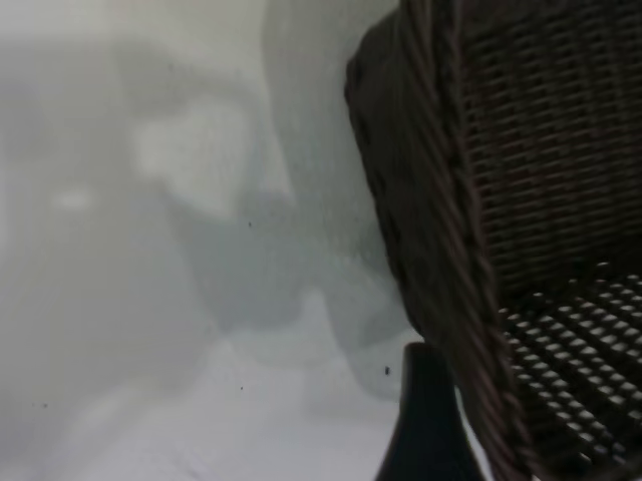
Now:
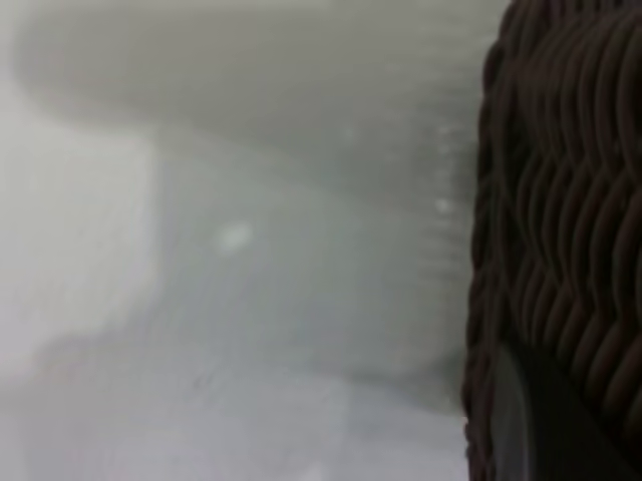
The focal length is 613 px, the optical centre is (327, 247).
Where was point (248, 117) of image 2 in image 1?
[319, 68]
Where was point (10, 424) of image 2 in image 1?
[137, 235]
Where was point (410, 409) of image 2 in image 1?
[381, 286]
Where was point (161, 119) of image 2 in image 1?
[268, 57]
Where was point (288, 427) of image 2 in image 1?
[305, 280]
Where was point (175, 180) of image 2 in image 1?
[269, 98]
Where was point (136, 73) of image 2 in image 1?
[261, 25]
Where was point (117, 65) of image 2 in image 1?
[251, 18]
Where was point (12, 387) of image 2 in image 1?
[144, 209]
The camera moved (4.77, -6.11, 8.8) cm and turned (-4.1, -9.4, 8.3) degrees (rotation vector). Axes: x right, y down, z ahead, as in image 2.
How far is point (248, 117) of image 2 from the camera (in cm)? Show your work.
Match in image 1: (319, 68)
Lens distortion: small
Without the rotation = (319, 68) rotated by (4.1, 9.4, -8.3) degrees = (391, 13)
Shift in x = 391 − 248 = 143 px
Pixels from centre = 391 − 327 = 64 px
Depth = (focal length × move right − pixels from centre × move ahead) / shift = (613 × 4.77 − 64 × 8.8) / 143 = (2924.01 − 563.2) / 143 = 2360.81 / 143 = 16.5 cm
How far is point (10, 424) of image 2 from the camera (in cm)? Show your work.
Match in image 1: (137, 235)
Lens distortion: small
Without the rotation = (137, 235) rotated by (4.1, 9.4, -8.3) degrees = (239, 212)
Shift in x = 239 − 10 = 229 px
Pixels from centre = 239 − 327 = -88 px
Depth = (focal length × move right − pixels from centre × move ahead) / shift = (613 × 4.77 − (-88) × 8.8) / 229 = (2924.01 − (-774.4)) / 229 = 3698.41 / 229 = 16.2 cm
